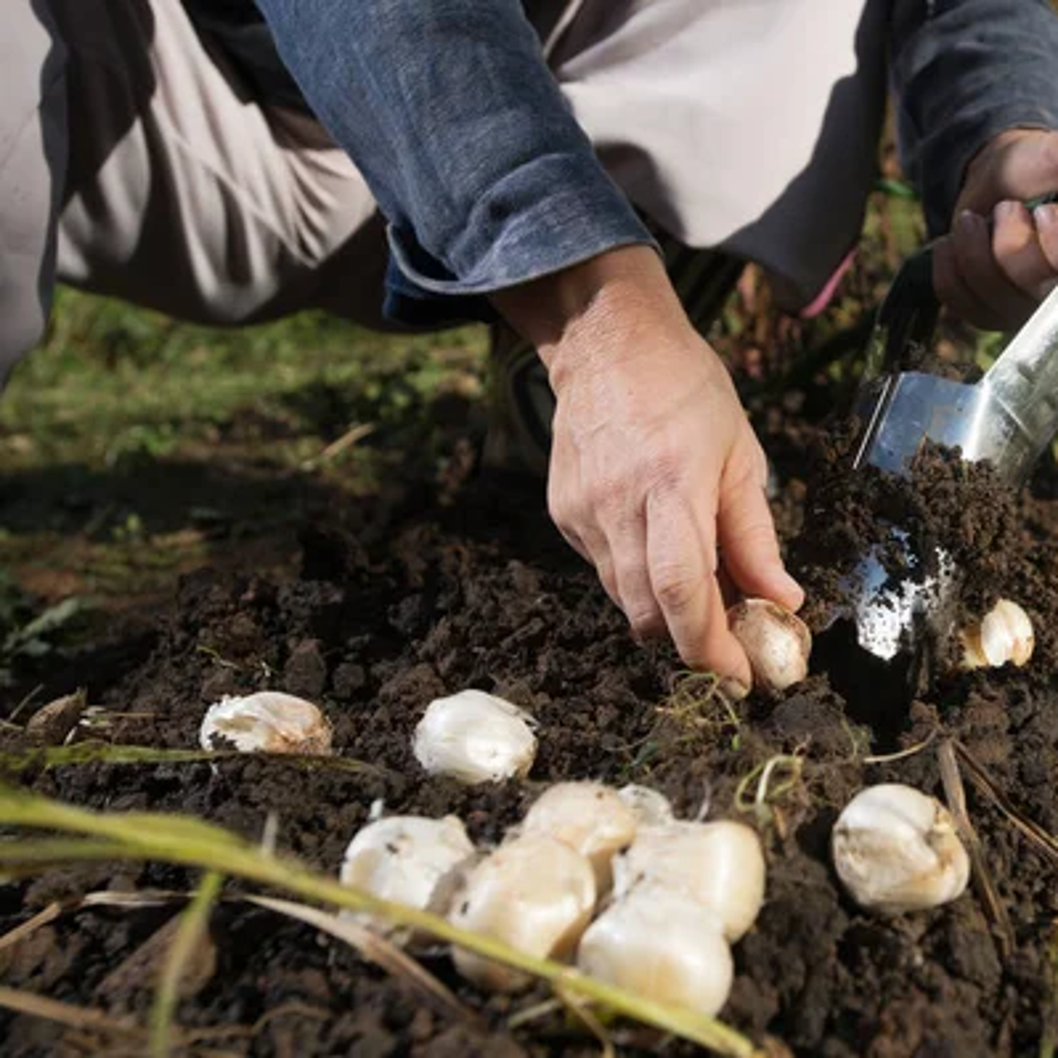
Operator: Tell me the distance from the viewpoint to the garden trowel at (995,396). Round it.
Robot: 87 centimeters.
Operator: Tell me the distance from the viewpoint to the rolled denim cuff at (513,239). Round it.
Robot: 82 centimeters.
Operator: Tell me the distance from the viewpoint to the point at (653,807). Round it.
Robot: 74 centimeters.
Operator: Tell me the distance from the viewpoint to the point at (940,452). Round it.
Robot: 87 centimeters.
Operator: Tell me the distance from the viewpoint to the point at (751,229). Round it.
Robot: 113 centimeters.
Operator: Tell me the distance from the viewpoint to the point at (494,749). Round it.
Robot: 79 centimeters.
